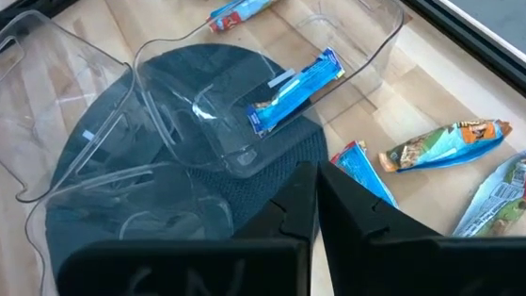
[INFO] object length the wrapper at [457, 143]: 129 mm
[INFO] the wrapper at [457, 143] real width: 40 mm
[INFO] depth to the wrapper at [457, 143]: 311 mm
